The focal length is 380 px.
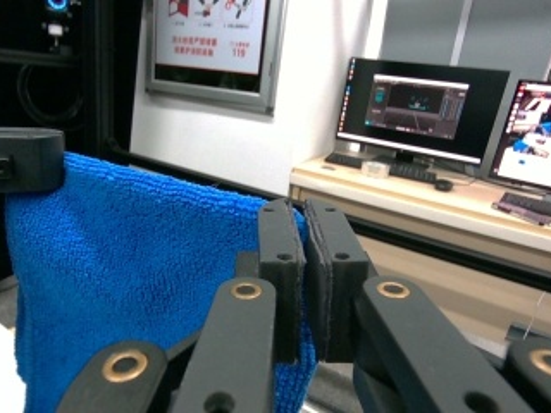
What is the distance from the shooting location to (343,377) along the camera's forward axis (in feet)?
4.80

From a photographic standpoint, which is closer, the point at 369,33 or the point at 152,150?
the point at 152,150

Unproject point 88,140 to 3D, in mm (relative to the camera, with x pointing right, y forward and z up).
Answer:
(-726, 1424, 258)

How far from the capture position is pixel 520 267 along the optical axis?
2.776 ft

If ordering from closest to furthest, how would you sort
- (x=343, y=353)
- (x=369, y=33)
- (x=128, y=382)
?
(x=128, y=382)
(x=343, y=353)
(x=369, y=33)

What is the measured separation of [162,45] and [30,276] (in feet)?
5.23

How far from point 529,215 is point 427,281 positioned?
0.36 meters

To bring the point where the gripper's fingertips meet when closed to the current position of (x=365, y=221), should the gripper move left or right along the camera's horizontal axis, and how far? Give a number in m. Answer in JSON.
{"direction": "right", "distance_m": 0.235}

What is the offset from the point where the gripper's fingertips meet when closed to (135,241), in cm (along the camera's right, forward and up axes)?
(-6.4, 4.2, -0.8)

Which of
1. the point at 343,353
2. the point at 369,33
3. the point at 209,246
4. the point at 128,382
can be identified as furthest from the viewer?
the point at 369,33

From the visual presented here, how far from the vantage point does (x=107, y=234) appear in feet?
0.51

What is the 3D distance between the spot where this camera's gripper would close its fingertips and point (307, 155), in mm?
1423

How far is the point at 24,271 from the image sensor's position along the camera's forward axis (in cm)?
16.9

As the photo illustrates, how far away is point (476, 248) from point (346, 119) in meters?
0.82

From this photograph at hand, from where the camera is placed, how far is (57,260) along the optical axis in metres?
0.16

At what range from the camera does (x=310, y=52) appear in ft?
4.58

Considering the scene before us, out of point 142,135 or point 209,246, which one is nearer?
point 209,246

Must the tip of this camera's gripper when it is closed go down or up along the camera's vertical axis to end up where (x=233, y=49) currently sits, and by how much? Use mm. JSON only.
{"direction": "up", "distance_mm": 596}

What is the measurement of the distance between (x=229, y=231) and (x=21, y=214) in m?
0.10

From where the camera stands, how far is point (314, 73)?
1.45 metres

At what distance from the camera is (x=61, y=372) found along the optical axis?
0.595 feet

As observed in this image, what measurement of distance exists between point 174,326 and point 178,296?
1.4cm

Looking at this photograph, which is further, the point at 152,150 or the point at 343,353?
the point at 152,150

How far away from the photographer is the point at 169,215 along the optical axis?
0.493 feet

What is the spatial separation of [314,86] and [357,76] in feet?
0.98

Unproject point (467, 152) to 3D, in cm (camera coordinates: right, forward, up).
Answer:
(75.2, 148.8, 21.3)

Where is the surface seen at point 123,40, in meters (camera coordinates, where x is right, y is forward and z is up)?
(-0.555, 1.336, 0.605)
